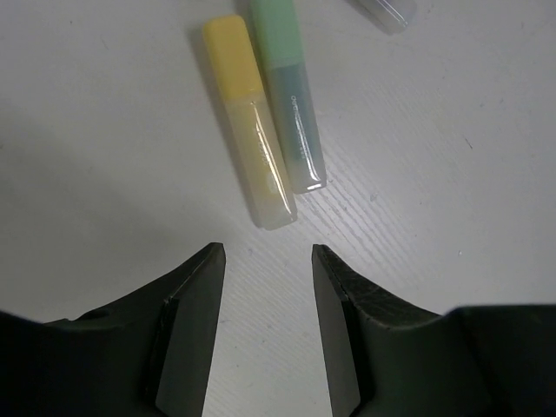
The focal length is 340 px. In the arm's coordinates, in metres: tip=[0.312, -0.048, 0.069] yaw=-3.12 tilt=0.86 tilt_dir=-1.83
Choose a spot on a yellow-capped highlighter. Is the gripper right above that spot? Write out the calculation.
Yellow-capped highlighter: pixel (248, 122)
Spot straight below the gripper: (240, 234)
Gap right in the image ≈ 0.001 m
Gap up in the image ≈ 0.063 m
Image right, in the arm's axes = (cos(yaw), sin(yaw)) = (cos(-3.12), sin(-3.12)) = (-1.000, -0.022)
Image up, in the arm's axes = (-sin(yaw), cos(yaw)) = (0.022, -1.000)
Move = gap right * image right + gap up * image up = 0.001 * (-1.000, -0.022) + 0.063 * (0.022, -1.000) = (0.000, -0.063) m
Goal = tip + move = (0.312, -0.048) + (0.000, -0.063) = (0.312, -0.111) m
Distance to move = sqrt(0.000^2 + (-0.063)^2) = 0.063 m
Lined up (within 0.02 m)? 0.063 >= 0.02, so no
